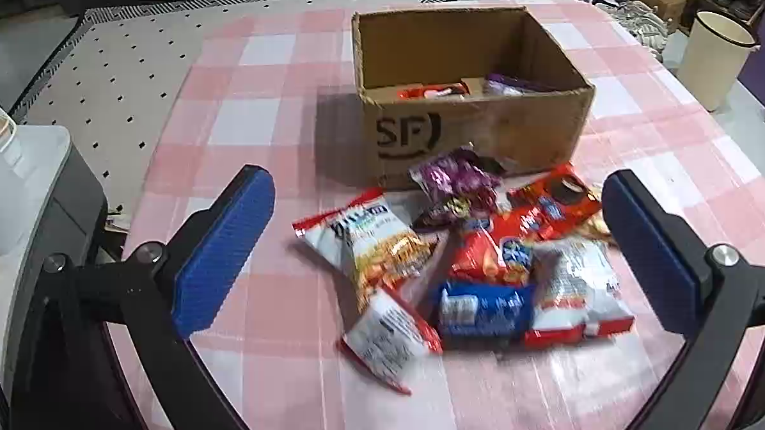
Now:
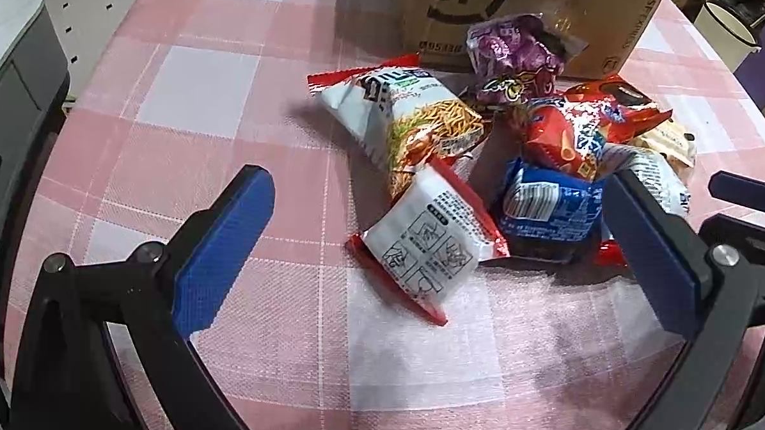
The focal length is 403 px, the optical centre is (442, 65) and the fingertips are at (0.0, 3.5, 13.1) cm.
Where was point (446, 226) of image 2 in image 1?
[392, 334]
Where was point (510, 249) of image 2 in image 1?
[444, 346]
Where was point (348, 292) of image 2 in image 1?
[340, 376]
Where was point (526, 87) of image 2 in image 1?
[471, 202]
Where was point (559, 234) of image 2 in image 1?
[488, 331]
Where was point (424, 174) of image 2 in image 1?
[376, 298]
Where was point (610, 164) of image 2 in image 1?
[545, 262]
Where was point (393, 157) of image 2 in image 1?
[357, 283]
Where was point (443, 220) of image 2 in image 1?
[390, 330]
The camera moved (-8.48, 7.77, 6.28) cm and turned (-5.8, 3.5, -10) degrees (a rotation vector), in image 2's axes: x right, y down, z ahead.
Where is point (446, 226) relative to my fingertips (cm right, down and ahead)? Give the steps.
Same point in image 1: (392, 334)
Lens distortion: too large to triangulate
Depth by eye ≈ 19.8 cm
Right of the camera ≈ 0.2 cm
Down from the camera ≈ 8.4 cm
Offset = (right, down, depth) − fingertips = (0.2, 8.4, 19.8) − (0.0, 3.5, 13.1) = (0.2, 4.9, 6.7) cm
Between the fingers? no
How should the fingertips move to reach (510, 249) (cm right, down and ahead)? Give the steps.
Same point in image 1: (444, 346)
Lens distortion: too large to triangulate
Depth by eye ≈ 21.4 cm
Right of the camera ≈ 3.9 cm
Down from the camera ≈ 10.7 cm
Offset = (right, down, depth) − fingertips = (3.9, 10.7, 21.4) − (0.0, 3.5, 13.1) = (3.9, 7.2, 8.3) cm
Between the fingers? no
